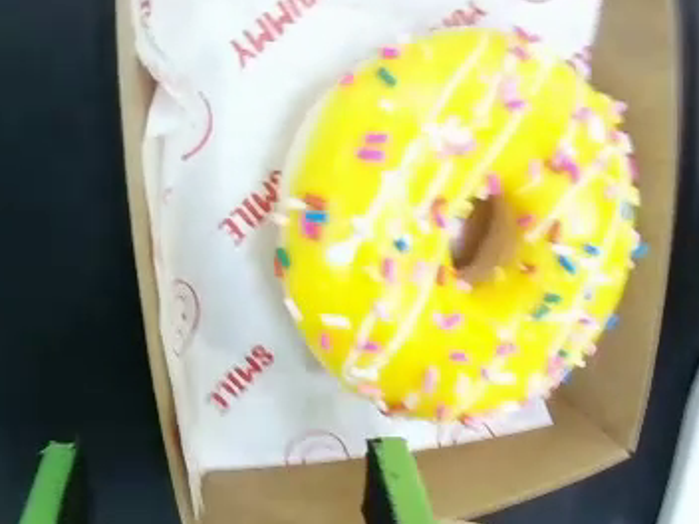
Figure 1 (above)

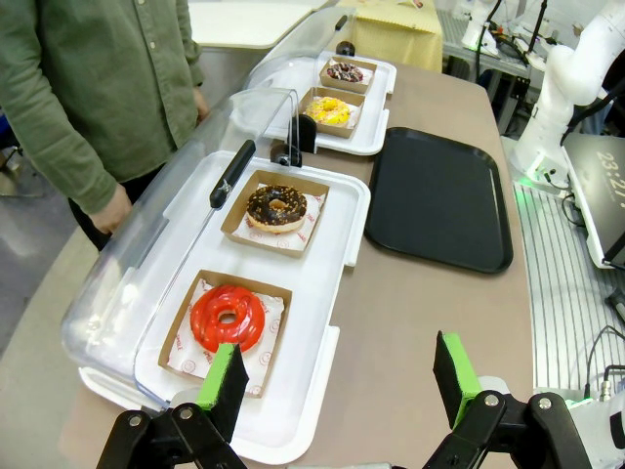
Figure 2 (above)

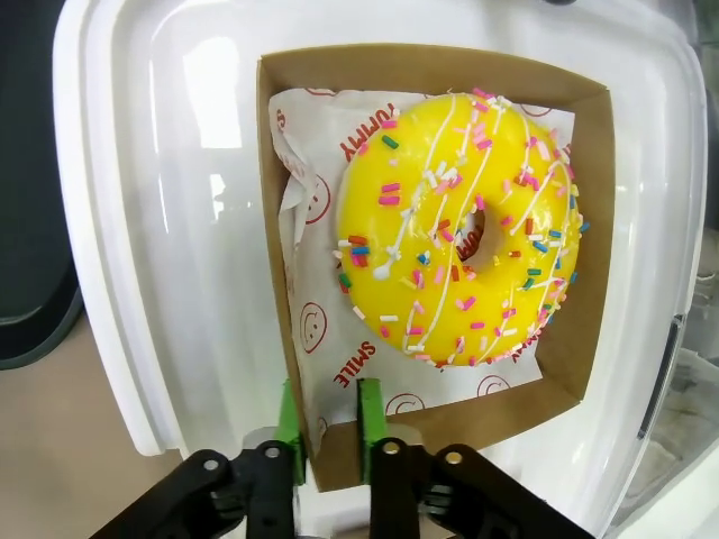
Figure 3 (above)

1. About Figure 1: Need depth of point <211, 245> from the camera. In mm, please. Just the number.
165
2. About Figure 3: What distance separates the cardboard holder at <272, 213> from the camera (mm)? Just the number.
113
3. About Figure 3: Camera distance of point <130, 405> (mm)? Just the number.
115
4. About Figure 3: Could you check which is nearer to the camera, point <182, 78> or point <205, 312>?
point <182, 78>
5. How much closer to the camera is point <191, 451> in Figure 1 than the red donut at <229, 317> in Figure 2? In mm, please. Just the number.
251
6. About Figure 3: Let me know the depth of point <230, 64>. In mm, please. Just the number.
112
